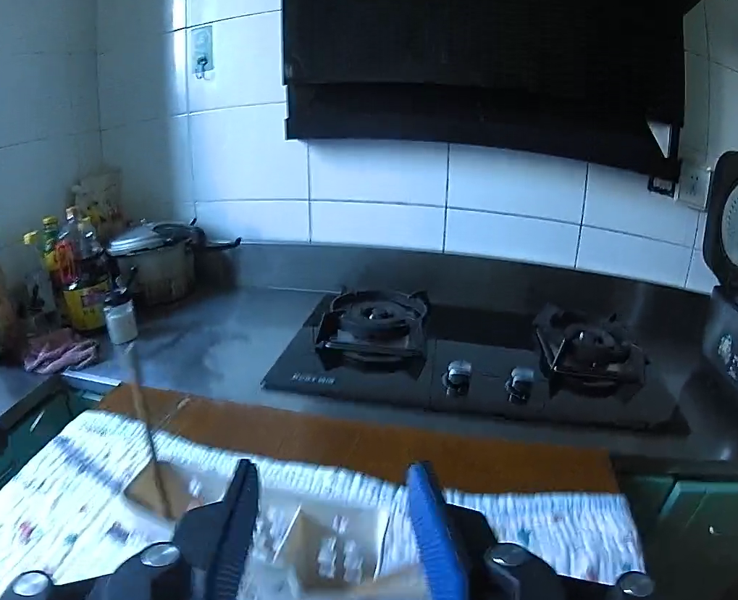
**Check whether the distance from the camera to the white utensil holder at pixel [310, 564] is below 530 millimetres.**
yep

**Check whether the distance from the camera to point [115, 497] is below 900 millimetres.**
yep

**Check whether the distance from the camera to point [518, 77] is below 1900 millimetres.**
yep

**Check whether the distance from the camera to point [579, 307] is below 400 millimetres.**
nope

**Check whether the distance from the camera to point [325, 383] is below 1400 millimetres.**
yep

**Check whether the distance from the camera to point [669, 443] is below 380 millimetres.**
nope

